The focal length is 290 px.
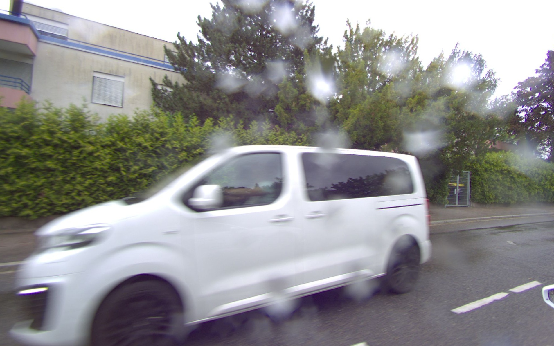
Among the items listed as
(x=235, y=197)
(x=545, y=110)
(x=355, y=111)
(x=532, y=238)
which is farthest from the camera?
(x=545, y=110)

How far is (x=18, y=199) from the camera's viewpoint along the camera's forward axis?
23.5 ft

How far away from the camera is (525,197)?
1951 centimetres

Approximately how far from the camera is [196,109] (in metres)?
12.8

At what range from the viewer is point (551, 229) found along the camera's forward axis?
903 cm

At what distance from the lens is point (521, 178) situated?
62.9ft

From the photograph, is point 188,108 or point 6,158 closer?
point 6,158

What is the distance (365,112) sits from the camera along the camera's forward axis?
33.2 feet

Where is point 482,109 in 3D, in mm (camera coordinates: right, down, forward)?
(7895, -2346, 10932)

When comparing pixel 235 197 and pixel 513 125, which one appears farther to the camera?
pixel 513 125

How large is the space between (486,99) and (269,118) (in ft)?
29.8

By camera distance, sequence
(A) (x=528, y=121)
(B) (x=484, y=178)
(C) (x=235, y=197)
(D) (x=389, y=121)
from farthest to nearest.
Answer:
(A) (x=528, y=121), (B) (x=484, y=178), (D) (x=389, y=121), (C) (x=235, y=197)

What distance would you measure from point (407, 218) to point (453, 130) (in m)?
10.6

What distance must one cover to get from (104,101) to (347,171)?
52.6ft

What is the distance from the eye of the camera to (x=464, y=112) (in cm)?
1167

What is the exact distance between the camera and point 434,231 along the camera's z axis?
4.23 metres

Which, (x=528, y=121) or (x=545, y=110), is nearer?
(x=545, y=110)

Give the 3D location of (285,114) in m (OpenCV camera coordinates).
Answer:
(0.34, -2.35, 11.96)

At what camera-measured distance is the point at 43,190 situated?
7309 millimetres

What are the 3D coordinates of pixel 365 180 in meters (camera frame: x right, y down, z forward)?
(1.12, 0.10, 3.61)

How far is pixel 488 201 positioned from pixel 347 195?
1947 cm

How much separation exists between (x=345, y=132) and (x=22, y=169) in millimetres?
9259

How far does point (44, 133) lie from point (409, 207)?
28.4ft
